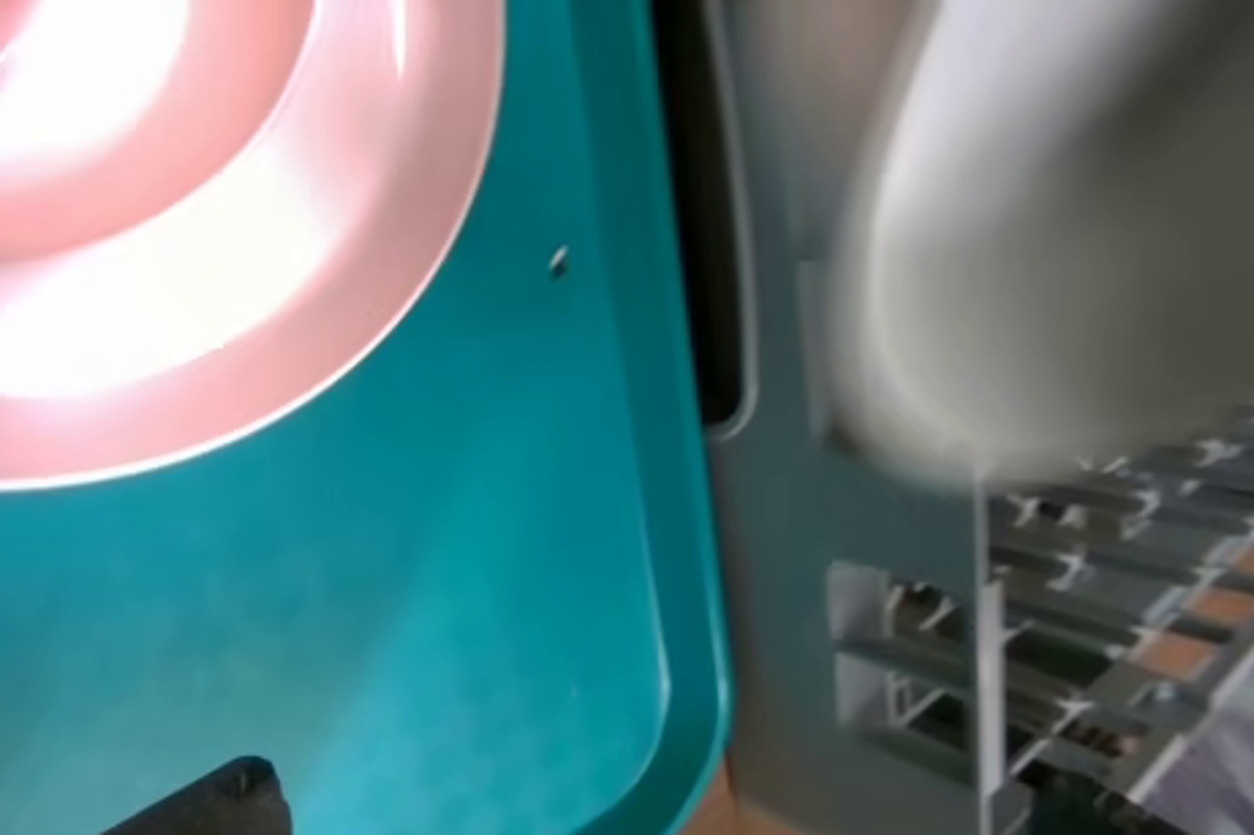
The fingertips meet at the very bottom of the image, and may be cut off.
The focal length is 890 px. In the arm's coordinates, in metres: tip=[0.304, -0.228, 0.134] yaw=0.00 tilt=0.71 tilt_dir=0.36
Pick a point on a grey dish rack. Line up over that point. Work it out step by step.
Grey dish rack: at (988, 635)
Spot straight below the gripper: (266, 527)
Error right in the picture: about 0.148 m
Error up in the picture: about -0.032 m
Picture right, in the arm's axes = (cos(yaw), sin(yaw)) = (cos(0.00), sin(0.00)) = (1.000, 0.000)
Picture up, in the arm's axes = (-sin(yaw), cos(yaw)) = (0.000, 1.000)
Move = error right * picture right + error up * picture up = 0.148 * (1.000, 0.000) + (-0.032) * (0.000, 1.000) = (0.148, -0.032) m
New position = tip + move = (0.304, -0.228) + (0.148, -0.032) = (0.452, -0.260) m
Length of the move = sqrt(0.148^2 + (-0.032)^2) = 0.151 m
Lined up before moving (within 0.02 m)? 0.151 >= 0.02, so no
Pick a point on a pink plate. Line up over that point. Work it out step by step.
Pink plate: at (123, 216)
Spot straight below the gripper: (266, 527)
Error right in the picture: about -0.024 m
Error up in the picture: about 0.068 m
Picture right, in the arm's axes = (cos(yaw), sin(yaw)) = (cos(0.00), sin(0.00)) = (1.000, 0.000)
Picture up, in the arm's axes = (-sin(yaw), cos(yaw)) = (0.000, 1.000)
Move = error right * picture right + error up * picture up = -0.024 * (1.000, 0.000) + 0.068 * (0.000, 1.000) = (-0.024, 0.068) m
New position = tip + move = (0.304, -0.228) + (-0.024, 0.068) = (0.280, -0.160) m
Length of the move = sqrt((-0.024)^2 + 0.068^2) = 0.072 m
Lined up before moving (within 0.02 m)? 0.072 >= 0.02, so no
